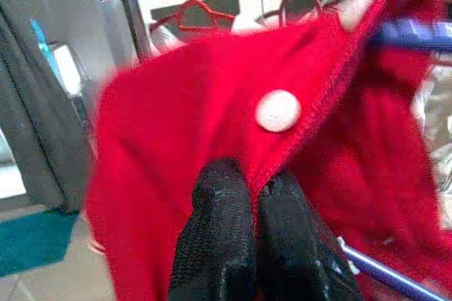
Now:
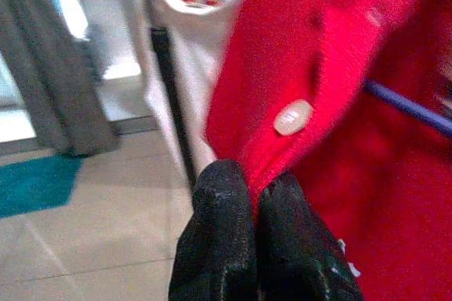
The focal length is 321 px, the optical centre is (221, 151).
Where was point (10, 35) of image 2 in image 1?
[7, 97]
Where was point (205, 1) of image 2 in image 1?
hidden
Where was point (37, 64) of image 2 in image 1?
[32, 122]
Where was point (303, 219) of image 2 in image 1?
on the gripper
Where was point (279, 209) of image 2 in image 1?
on the gripper
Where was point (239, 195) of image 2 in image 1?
on the gripper
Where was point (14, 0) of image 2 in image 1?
[12, 64]
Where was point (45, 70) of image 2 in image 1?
[40, 127]
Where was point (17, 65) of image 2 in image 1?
[13, 124]
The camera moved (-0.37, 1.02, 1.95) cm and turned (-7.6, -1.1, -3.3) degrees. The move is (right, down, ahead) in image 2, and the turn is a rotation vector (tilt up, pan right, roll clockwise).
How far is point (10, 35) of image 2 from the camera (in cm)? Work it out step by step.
Same point in image 1: (7, 97)
Lens distortion: small
Corrected for the turn = (7, 97) rotated by (7.6, 1.1, 3.3) degrees = (13, 40)
Shift in y = 40 − 35 = 5 px, too small to triangulate
Estimated depth ≈ 98.3 cm
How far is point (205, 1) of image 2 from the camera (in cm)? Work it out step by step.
Same point in image 1: hidden, so can't triangulate
Estimated depth ≈ 40.7 cm
